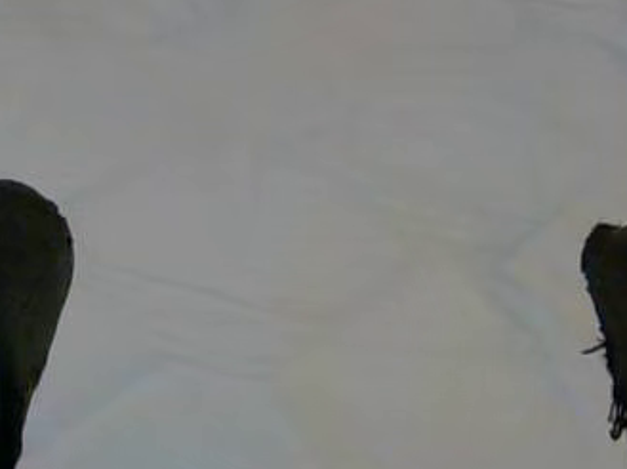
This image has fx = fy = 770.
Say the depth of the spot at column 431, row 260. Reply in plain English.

Close to 320 millimeters.

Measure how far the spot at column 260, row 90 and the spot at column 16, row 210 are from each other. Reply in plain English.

It comes to 318 millimeters.

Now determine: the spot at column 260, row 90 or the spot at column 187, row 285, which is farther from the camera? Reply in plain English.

That's the spot at column 260, row 90.

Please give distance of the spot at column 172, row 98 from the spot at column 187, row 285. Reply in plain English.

Straight line: 128 millimeters.

